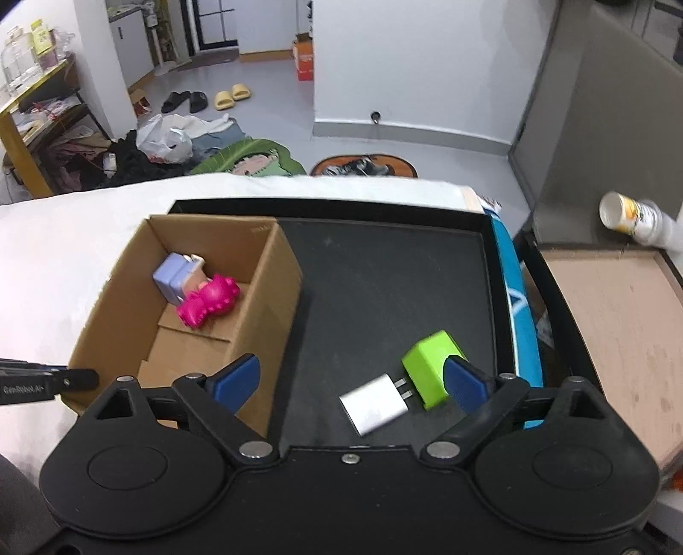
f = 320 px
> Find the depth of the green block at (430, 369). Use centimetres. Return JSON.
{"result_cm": 24.9}
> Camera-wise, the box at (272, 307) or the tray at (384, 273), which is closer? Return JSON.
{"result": "box"}
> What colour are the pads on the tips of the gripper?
The pads on the gripper's tips are blue.
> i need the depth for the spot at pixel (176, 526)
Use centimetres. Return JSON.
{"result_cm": 3.3}
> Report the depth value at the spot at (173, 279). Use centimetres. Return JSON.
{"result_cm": 28.6}
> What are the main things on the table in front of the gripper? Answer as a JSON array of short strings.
["cardboard box", "pink toy", "light purple object", "white plug adapter", "green block", "black tray"]
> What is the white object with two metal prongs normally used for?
It is normally plugged into a wall socket to power or charge a device.
